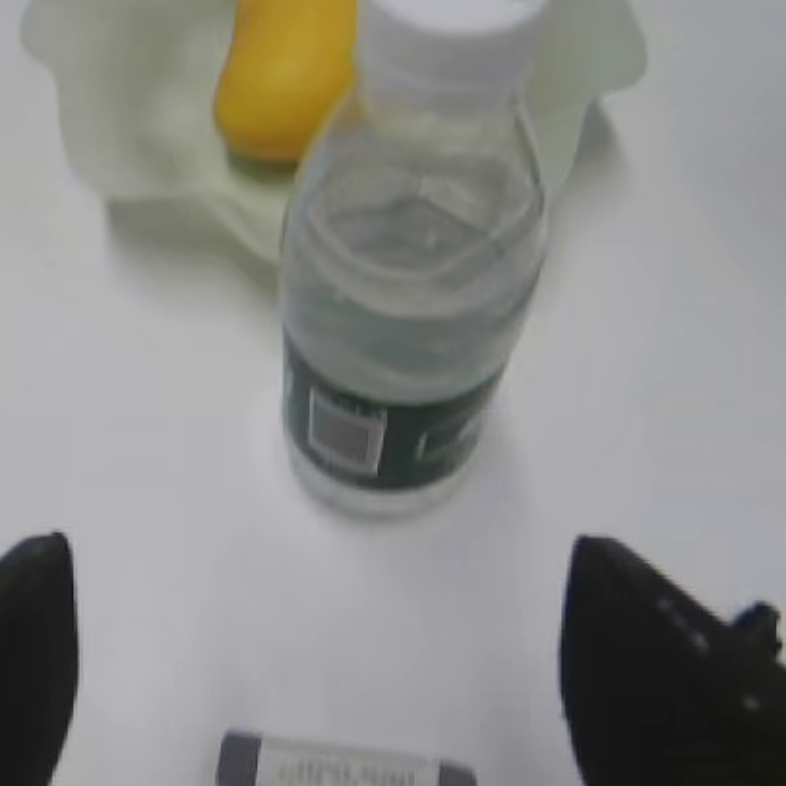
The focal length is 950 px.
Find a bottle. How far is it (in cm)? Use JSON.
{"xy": [413, 239], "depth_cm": 18.6}
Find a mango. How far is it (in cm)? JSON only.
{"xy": [287, 72], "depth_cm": 32.1}
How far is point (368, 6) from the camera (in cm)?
15.6
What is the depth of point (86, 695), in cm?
25.9
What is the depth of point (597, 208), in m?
0.348
